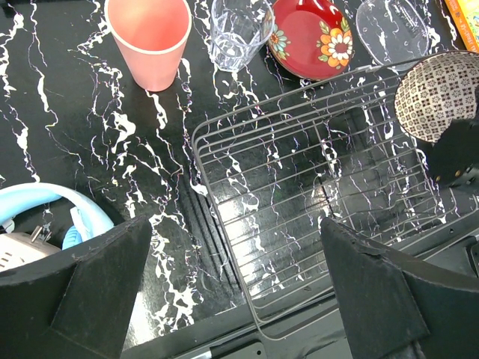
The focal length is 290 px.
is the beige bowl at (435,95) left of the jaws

nope

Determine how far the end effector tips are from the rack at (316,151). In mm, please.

~357 millimeters

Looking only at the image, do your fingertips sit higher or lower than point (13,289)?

higher

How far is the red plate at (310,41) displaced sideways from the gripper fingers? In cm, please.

right: 11.6 centimeters

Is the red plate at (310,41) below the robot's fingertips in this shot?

nope

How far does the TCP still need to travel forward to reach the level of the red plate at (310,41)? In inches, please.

~16.4 inches

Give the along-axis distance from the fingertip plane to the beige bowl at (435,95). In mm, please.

~268 millimeters

